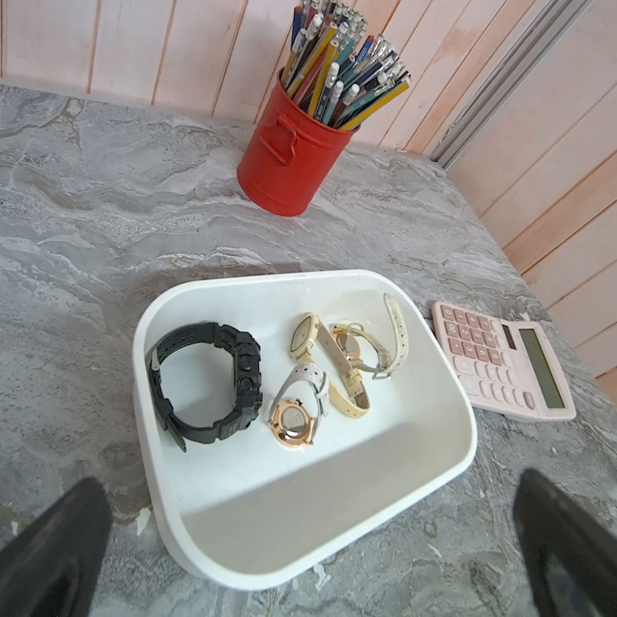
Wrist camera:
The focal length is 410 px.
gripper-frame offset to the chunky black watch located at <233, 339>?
5.5 cm to the left, 9.1 cm down and 17.1 cm forward
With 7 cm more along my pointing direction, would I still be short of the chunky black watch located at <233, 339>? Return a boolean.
true
